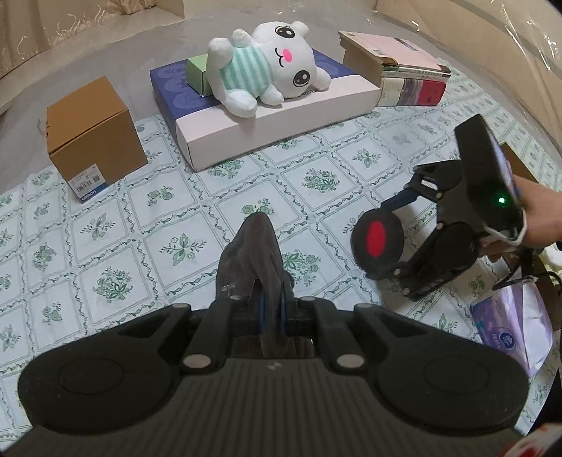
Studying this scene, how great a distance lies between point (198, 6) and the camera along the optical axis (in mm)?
785

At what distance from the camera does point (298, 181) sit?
1.150 feet

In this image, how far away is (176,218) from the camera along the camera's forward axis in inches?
12.07

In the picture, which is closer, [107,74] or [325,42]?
[107,74]

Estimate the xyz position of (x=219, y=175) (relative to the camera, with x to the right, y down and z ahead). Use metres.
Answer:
(-0.076, -0.064, 0.348)

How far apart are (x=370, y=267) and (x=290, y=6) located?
1265 mm

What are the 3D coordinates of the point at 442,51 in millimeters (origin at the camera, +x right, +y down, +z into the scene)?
(829, -847, 890)

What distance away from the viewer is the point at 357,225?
307 mm

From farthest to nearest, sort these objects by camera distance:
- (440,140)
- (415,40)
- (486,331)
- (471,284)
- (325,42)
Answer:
(415,40) > (325,42) > (440,140) > (471,284) > (486,331)

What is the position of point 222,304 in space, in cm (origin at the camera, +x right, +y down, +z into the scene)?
(-2.0, 3.1, 9.5)

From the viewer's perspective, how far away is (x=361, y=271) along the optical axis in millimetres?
289

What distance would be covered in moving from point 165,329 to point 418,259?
0.759 ft

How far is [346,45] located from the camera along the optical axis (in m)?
0.476

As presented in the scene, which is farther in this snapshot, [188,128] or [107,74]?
[107,74]

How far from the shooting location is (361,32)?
0.791 metres

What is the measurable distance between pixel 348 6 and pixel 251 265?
1527 millimetres

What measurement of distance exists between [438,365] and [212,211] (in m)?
0.295

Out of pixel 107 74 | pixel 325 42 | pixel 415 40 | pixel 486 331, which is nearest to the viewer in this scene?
pixel 486 331

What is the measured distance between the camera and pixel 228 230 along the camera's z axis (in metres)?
0.305

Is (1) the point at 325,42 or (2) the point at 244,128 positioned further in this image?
(1) the point at 325,42

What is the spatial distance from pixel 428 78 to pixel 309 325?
0.610 meters

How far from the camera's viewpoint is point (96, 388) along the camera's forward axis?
4.1 centimetres

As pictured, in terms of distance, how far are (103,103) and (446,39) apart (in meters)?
1.596
